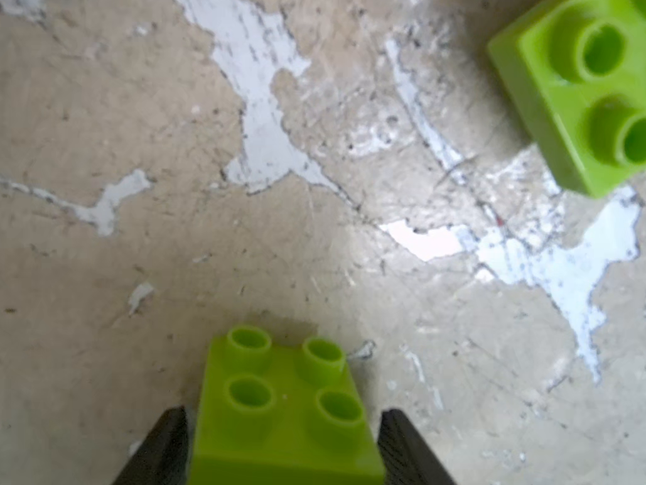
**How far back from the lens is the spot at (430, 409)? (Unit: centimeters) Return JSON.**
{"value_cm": 11.3}

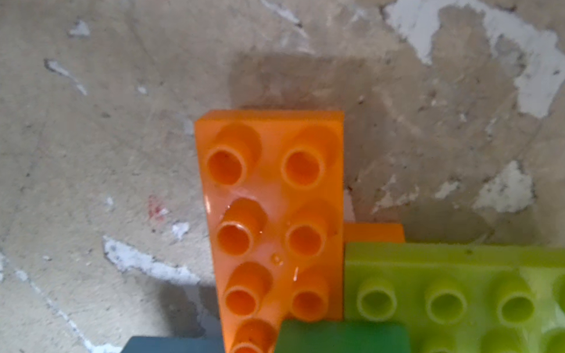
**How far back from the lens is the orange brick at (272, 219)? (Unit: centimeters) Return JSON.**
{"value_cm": 8.8}

